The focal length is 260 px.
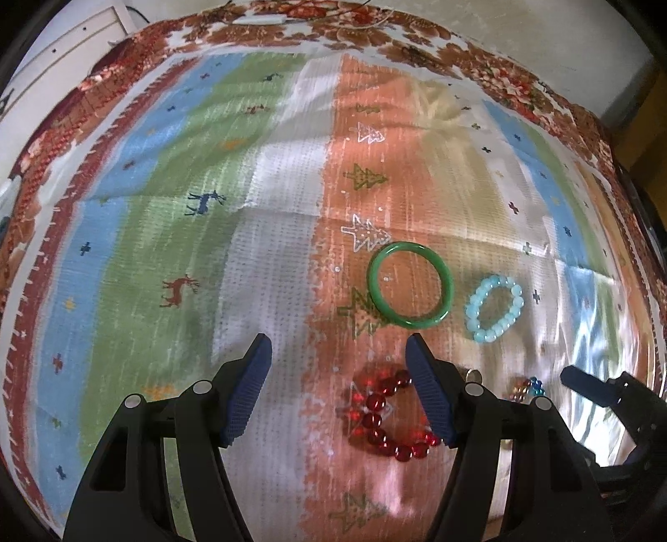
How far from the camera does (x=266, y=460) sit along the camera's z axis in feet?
0.420

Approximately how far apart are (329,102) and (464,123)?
0.220 m

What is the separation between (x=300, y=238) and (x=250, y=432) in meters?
0.147

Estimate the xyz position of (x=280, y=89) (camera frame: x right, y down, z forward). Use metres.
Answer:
(-0.080, -0.259, 0.283)

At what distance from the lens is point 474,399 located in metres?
0.067

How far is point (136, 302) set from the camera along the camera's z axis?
154 mm

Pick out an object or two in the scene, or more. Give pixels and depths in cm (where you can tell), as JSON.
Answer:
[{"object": "red bead bracelet", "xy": [385, 417]}, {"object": "pale blue bead bracelet", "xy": [495, 307]}, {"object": "green bangle", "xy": [411, 284]}, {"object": "multicolour bead bracelet", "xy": [526, 387]}, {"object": "striped cloth", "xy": [271, 200], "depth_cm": 20.8}, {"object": "white cabinet", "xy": [62, 58]}]

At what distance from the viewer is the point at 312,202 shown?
0.214 m

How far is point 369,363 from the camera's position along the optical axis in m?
0.169

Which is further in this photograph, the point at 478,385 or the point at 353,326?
the point at 353,326

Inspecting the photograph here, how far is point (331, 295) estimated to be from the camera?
185 millimetres

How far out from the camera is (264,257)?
187 millimetres

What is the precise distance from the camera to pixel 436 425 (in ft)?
0.232

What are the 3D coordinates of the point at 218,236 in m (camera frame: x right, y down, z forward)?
(-0.095, -0.031, 0.186)

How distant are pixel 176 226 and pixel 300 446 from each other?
193mm

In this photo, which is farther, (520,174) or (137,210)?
(520,174)

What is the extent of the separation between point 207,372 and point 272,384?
4.5 cm

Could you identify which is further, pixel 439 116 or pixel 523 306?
pixel 439 116
